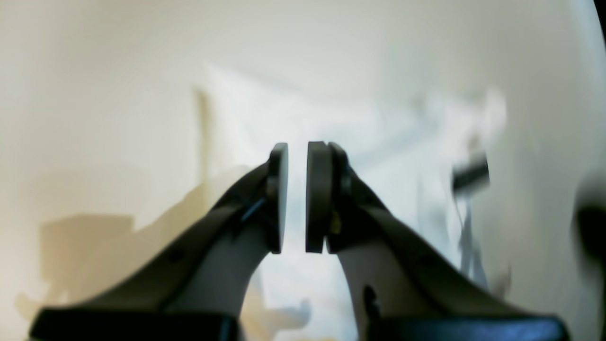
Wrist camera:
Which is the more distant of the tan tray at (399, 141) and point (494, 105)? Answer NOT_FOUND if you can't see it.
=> NOT_FOUND
I want the one farther from the camera, point (234, 132) or point (403, 127).
=> point (403, 127)
Estimate how far point (453, 215) lies from point (324, 211) in the physical scene. In centimeters, please. No need to be exact. Don't use digits.
=> twenty-three centimetres
